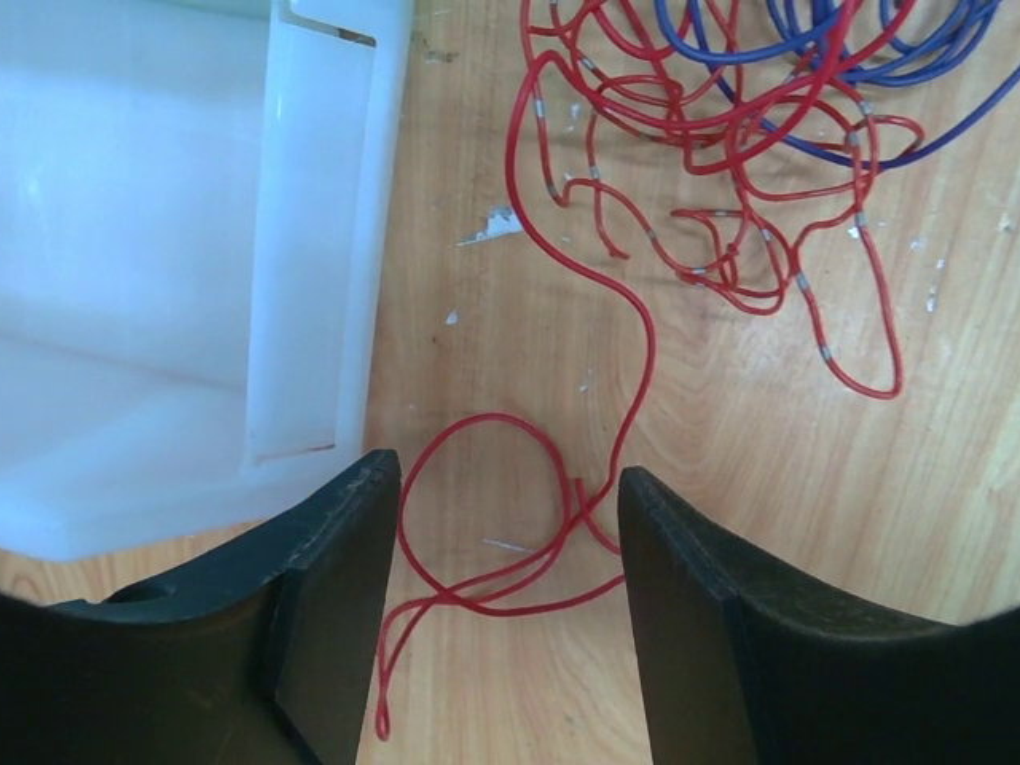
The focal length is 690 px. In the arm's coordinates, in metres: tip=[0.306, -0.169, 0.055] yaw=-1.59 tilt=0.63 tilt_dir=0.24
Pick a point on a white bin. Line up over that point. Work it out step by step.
White bin: pixel (107, 160)
Where the gripper would land: (539, 415)
Offset right in the picture ≈ -0.119 m
Offset up in the picture ≈ 0.067 m
Picture right, in the arm's axes = (cos(yaw), sin(yaw)) = (cos(-1.59), sin(-1.59)) = (-0.019, -1.000)
Picture up, in the arm's axes = (-sin(yaw), cos(yaw)) = (1.000, -0.019)
Move = offset right × picture right + offset up × picture up = -0.119 × (-0.019, -1.000) + 0.067 × (1.000, -0.019) = (0.069, 0.118) m
Target = tip + move = (0.306, -0.169) + (0.069, 0.118) = (0.375, -0.051) m
Length of the move = √(0.069² + 0.118²) = 0.137 m
Lined up already (within 0.02 m)? 0.137 ≥ 0.02, so no
